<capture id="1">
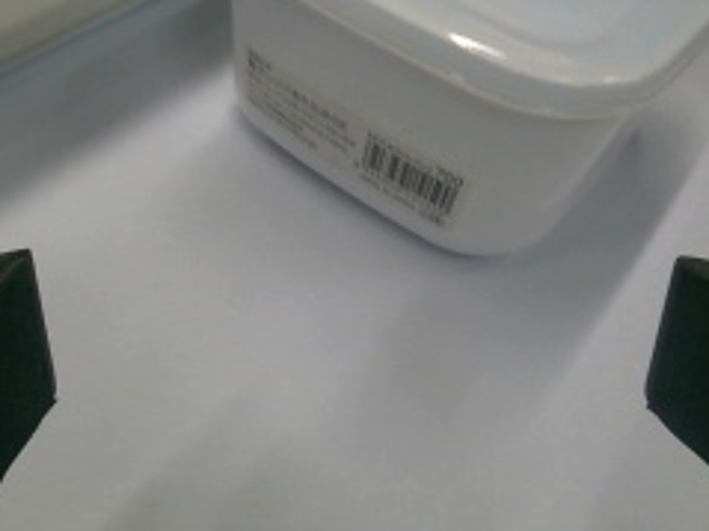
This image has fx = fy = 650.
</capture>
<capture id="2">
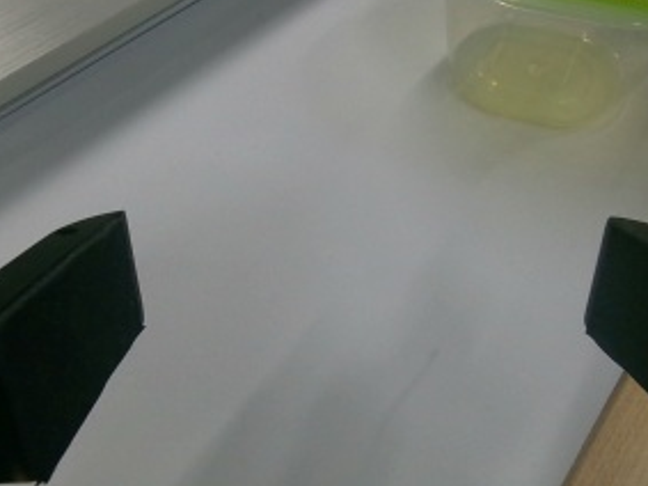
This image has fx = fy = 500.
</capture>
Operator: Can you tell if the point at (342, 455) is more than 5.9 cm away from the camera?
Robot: Yes
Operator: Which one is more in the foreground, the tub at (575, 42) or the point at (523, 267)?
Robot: The point at (523, 267), it seems.
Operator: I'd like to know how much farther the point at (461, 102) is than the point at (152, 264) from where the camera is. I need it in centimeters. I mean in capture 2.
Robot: Around 4.1 cm deeper.
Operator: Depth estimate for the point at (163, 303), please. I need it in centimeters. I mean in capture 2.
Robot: The depth is 15.7 cm.
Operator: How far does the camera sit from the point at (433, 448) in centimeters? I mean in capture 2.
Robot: The camera is 13.1 cm from the point at (433, 448).
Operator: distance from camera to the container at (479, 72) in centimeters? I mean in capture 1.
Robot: Close to 12.7 cm.
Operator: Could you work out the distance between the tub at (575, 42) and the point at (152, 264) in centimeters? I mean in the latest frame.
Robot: My estimate is 21.0 cm.
